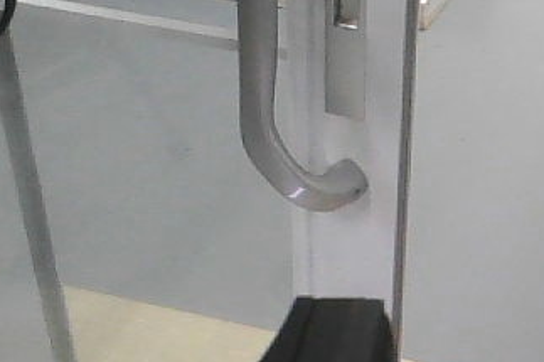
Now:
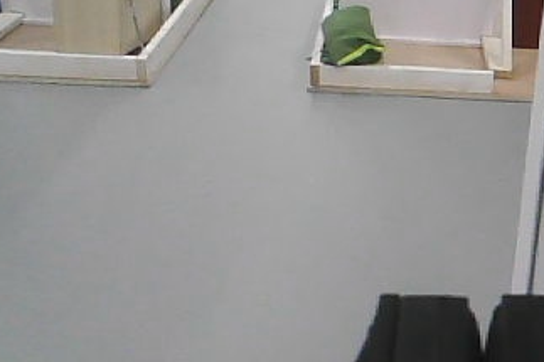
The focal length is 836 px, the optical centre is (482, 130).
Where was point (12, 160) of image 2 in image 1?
[304, 85]
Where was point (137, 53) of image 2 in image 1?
out of view
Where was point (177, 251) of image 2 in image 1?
[432, 191]
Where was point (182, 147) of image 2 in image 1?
[447, 91]
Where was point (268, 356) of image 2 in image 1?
[503, 308]
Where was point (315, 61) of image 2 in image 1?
out of view
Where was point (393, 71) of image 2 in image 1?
out of view
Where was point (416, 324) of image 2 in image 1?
on the gripper
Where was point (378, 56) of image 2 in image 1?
out of view
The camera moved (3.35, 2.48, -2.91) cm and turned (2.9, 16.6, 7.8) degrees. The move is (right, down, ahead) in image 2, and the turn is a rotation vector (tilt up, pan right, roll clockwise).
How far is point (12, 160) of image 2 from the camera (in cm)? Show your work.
In image 1: (304, 85)
Lens distortion: too large to triangulate
Estimated depth ≈ 217.6 cm
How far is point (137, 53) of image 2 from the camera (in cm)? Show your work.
In image 1: out of view, so can't triangulate
Estimated depth ≈ 282.3 cm
